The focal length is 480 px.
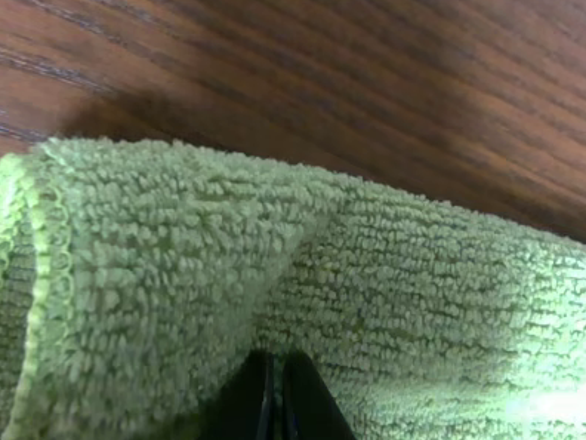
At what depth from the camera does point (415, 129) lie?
0.110 m

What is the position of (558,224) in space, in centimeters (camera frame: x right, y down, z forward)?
(7.0, 0.1, 12.9)

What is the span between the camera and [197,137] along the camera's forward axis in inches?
3.62

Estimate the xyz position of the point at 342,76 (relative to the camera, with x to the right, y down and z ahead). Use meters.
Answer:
(0.010, -0.031, 0.102)

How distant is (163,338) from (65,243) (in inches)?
0.81

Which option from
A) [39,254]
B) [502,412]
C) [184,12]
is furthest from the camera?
[502,412]

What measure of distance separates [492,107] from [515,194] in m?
0.023

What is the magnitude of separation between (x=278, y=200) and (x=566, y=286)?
67 millimetres

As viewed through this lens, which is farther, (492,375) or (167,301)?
(492,375)

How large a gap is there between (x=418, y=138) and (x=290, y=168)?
4.0 centimetres

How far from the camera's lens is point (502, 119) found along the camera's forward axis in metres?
0.119

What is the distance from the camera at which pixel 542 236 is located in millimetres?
104

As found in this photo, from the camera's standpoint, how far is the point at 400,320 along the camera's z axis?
0.097m

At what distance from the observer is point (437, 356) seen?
100mm

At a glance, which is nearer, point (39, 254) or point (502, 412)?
point (39, 254)

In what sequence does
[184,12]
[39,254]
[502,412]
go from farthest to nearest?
[502,412] → [184,12] → [39,254]

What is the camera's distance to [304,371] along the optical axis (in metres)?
0.084

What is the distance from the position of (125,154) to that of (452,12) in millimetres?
82

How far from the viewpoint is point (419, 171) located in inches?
4.39

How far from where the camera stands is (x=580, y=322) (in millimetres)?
107

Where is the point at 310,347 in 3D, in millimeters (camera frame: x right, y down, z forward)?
(3, 24, 93)

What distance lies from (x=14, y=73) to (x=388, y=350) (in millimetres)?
86

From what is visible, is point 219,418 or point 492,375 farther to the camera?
point 492,375
